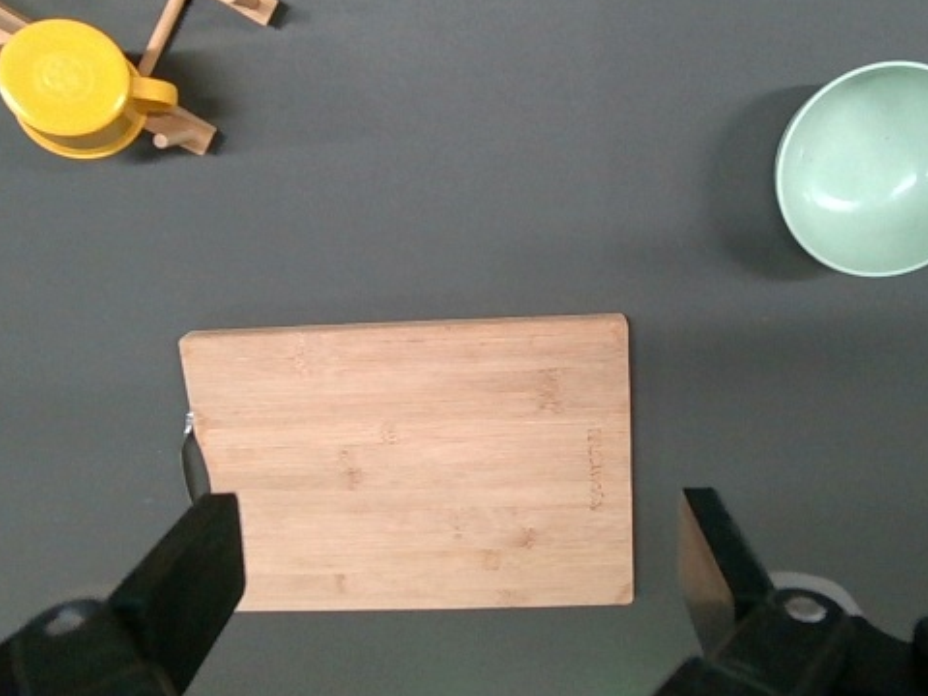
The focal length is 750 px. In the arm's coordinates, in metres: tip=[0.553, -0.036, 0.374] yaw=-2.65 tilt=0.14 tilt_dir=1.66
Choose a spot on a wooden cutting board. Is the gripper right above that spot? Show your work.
Wooden cutting board: at (416, 464)
Where the gripper would land: (524, 229)
Error right in the image: about -0.084 m
Error up in the image: about -0.180 m
Image right, in the arm's axes = (cos(yaw), sin(yaw)) = (cos(-2.65), sin(-2.65)) = (-0.882, -0.472)
Image up, in the arm's axes = (-sin(yaw), cos(yaw)) = (0.472, -0.882)
Move = error right * image right + error up * image up = -0.084 * (-0.882, -0.472) + (-0.180) * (0.472, -0.882) = (-0.011, 0.198) m
Target = tip + move = (0.553, -0.036) + (-0.011, 0.198) = (0.542, 0.162) m
Length of the move = sqrt((-0.011)^2 + 0.198^2) = 0.198 m
Lined up (within 0.02 m)? 0.198 >= 0.02, so no
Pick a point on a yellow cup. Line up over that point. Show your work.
Yellow cup: at (82, 101)
Where the gripper would land: (524, 229)
Error right in the image: about -0.248 m
Error up in the image: about 0.096 m
Image right, in the arm's axes = (cos(yaw), sin(yaw)) = (cos(-2.65), sin(-2.65)) = (-0.882, -0.472)
Image up, in the arm's axes = (-sin(yaw), cos(yaw)) = (0.472, -0.882)
Move = error right * image right + error up * image up = -0.248 * (-0.882, -0.472) + 0.096 * (0.472, -0.882) = (0.264, 0.032) m
Target = tip + move = (0.553, -0.036) + (0.264, 0.032) = (0.817, -0.004) m
Length of the move = sqrt(0.264^2 + 0.032^2) = 0.266 m
Lined up before the move (within 0.02 m)? 0.266 >= 0.02, so no
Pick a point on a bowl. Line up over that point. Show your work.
Bowl: at (888, 155)
Where the gripper would land: (524, 229)
Error right in the image: about 0.246 m
Error up in the image: about 0.051 m
Image right, in the arm's axes = (cos(yaw), sin(yaw)) = (cos(-2.65), sin(-2.65)) = (-0.882, -0.472)
Image up, in the arm's axes = (-sin(yaw), cos(yaw)) = (0.472, -0.882)
Move = error right * image right + error up * image up = 0.246 * (-0.882, -0.472) + 0.051 * (0.472, -0.882) = (-0.193, -0.161) m
Target = tip + move = (0.553, -0.036) + (-0.193, -0.161) = (0.360, -0.197) m
Length of the move = sqrt((-0.193)^2 + (-0.161)^2) = 0.251 m
Lined up before the move (within 0.02 m)? 0.251 >= 0.02, so no
